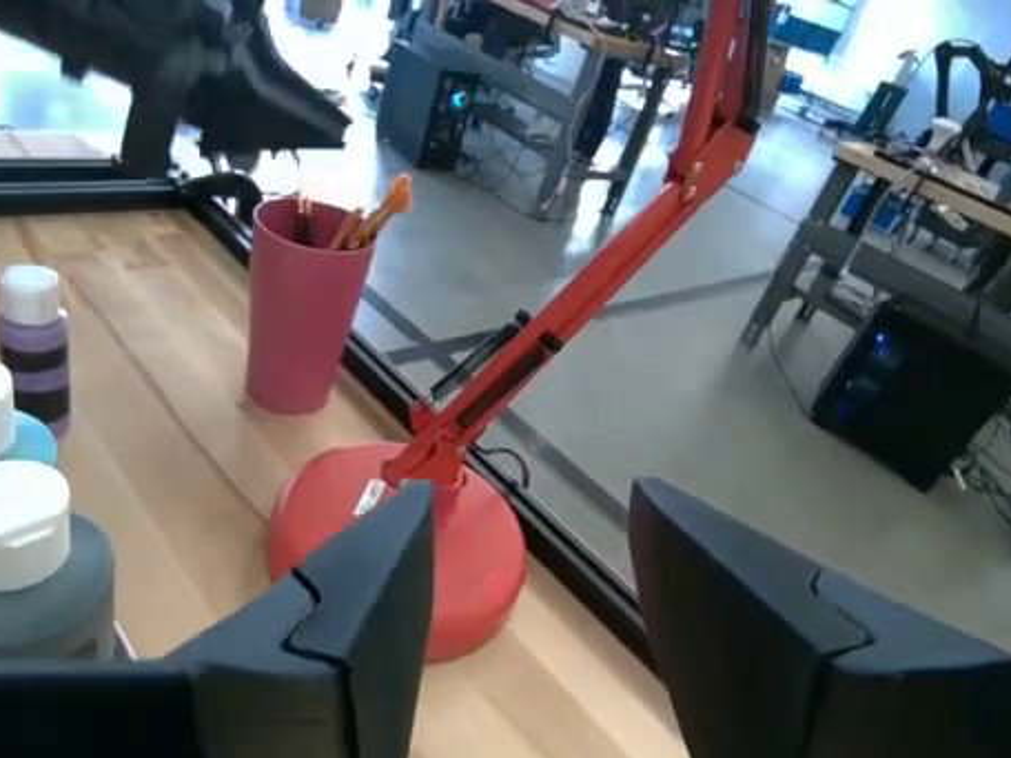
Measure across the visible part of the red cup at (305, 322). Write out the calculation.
Actual span ~ 14.0 cm
Endpoints: (298, 412), (315, 202)
Span in pixels = sqrt((315 - 298)**2 + (412 - 202)**2) = 211 px
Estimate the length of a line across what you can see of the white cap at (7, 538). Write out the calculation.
Actual span ~ 3.2 cm
Endpoints: (7, 462), (7, 590)
Span in pixels = 590 - 462 = 128 px
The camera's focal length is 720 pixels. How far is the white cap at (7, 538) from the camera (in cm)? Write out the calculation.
Depth = focal length * actual span / span in pixels = 720 * 3.2 / 128 = 18.0 cm
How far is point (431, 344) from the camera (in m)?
2.301
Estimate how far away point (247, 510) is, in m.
0.416
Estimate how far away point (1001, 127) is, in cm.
298.0
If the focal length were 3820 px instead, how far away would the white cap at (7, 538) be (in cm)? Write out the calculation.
Depth = focal length * actual span / span in pixels = 3820 * 3.2 / 128 = 95.5 cm
